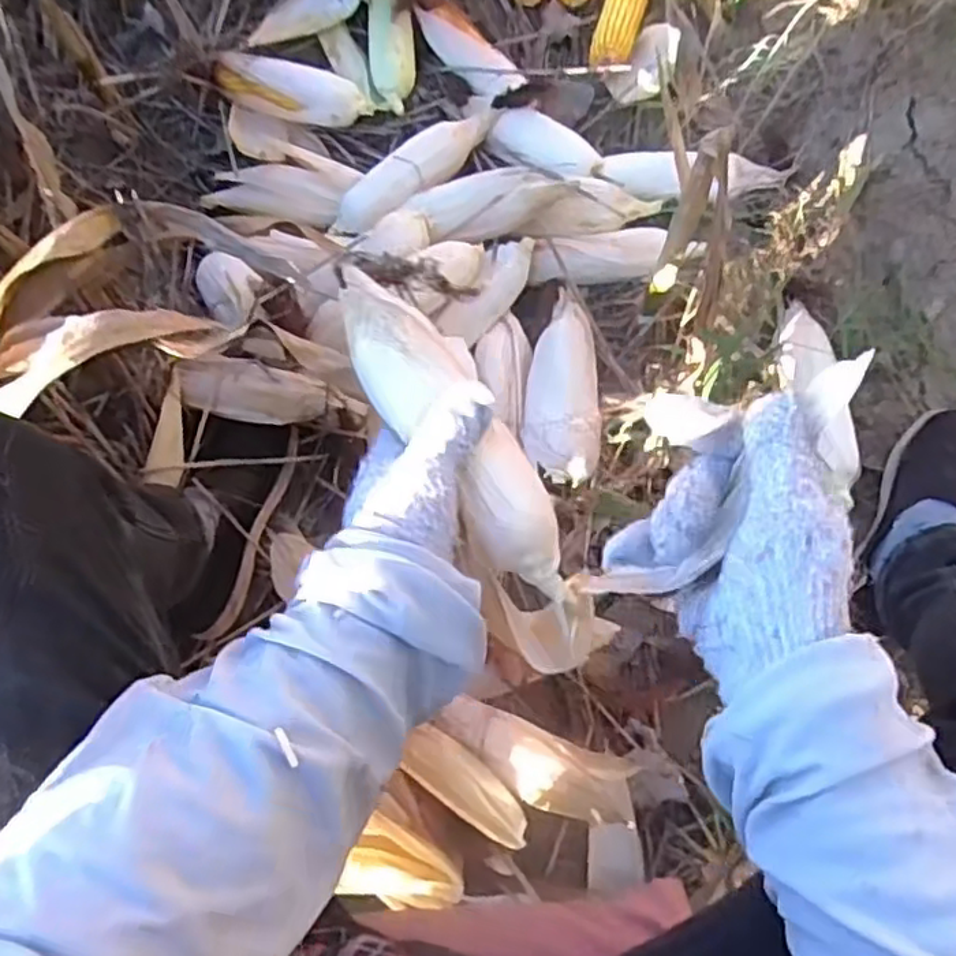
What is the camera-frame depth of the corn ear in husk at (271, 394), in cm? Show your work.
Edge pixels: (178, 379), (366, 409)
True size across the view ≈ 18.4 cm
Size in pixels = √((366 - 178)² + (409 - 379)²) = 190 px
Focal length ≈ 790 px
Distance = focal length · true size / size in pixels = 790 · 18.4 / 190 = 76.5 cm
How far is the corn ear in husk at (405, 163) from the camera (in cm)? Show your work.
Edge pixels: (335, 218), (501, 113)
True size across the view ≈ 22.0 cm
Size in pixels = √((501 - 335)² + (218 - 113)²) = 196 px
Distance = focal length · true size / size in pixels = 790 · 22.0 / 196 = 88.7 cm
